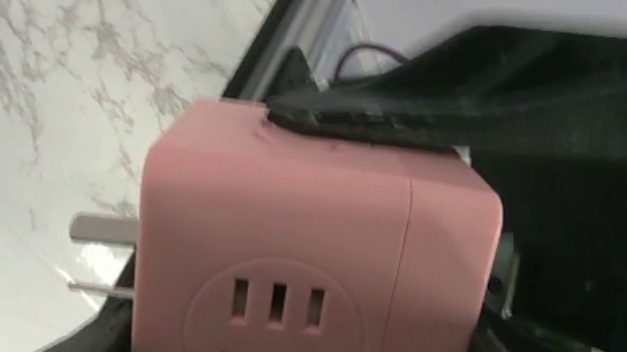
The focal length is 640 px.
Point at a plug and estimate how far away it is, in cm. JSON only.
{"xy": [313, 271], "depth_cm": 10.4}
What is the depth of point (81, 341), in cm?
10.0
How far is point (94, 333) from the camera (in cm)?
10.5
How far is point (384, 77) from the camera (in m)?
0.154
